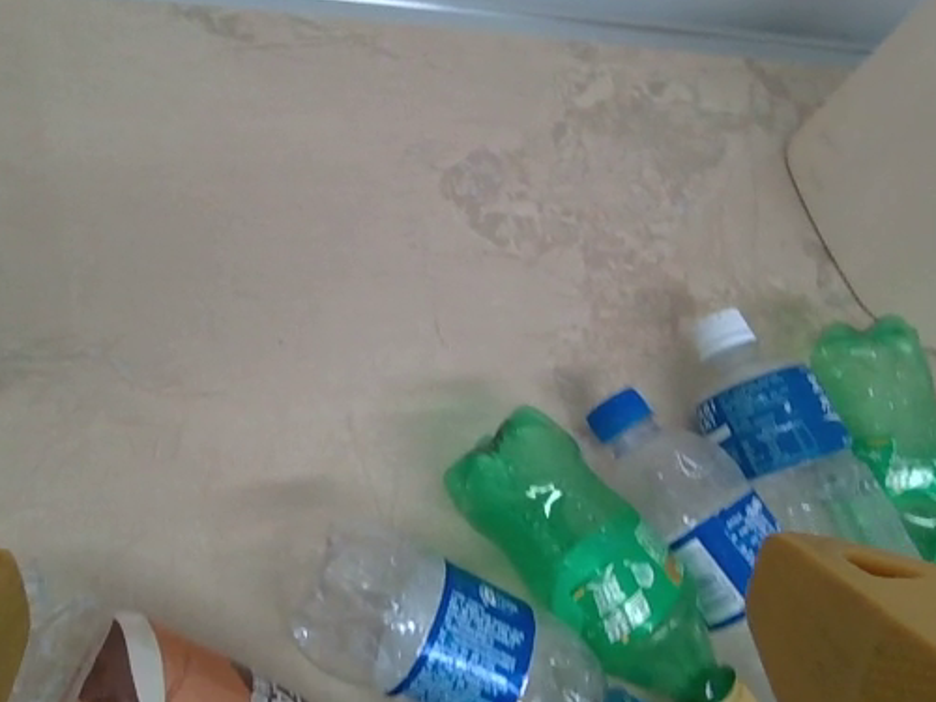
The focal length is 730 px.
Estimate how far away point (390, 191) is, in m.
0.441
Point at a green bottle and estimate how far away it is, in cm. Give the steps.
Pixel: (577, 541)
Opposite edges: (570, 626), (663, 544)
Size in pixels = √((663 − 570)² + (626 − 544)²) = 124 px
Actual size ≈ 5.2 cm
Depth = focal length × actual size ÷ size in pixels = 730 × 5.2 ÷ 124 = 30.6 cm
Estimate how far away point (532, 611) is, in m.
0.294
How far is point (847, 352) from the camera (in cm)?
40.9
